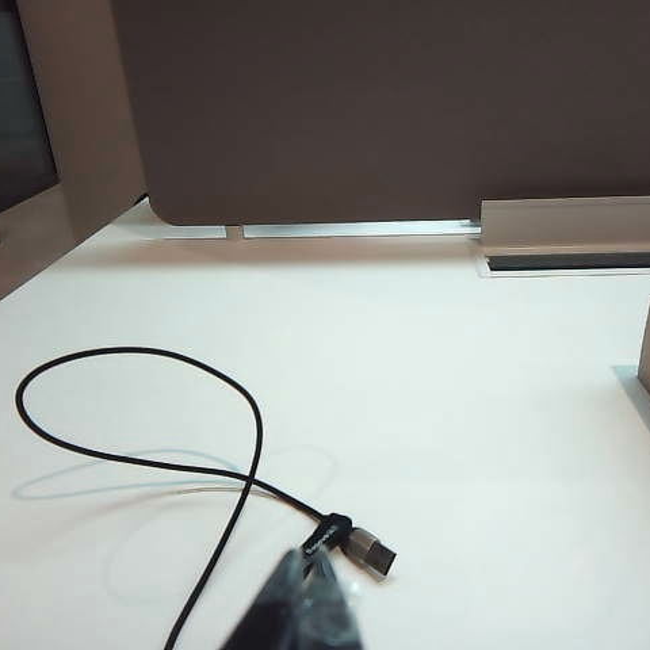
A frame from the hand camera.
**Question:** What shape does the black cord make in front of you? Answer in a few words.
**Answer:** A teardrop-like loop

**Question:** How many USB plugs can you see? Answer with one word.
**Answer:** One

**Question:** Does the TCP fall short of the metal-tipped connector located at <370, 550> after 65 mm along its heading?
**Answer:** yes

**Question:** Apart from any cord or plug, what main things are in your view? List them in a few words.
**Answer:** White tabletop, dark brown panel, gripper tips

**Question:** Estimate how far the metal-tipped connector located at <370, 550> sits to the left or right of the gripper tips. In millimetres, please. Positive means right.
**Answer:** 9

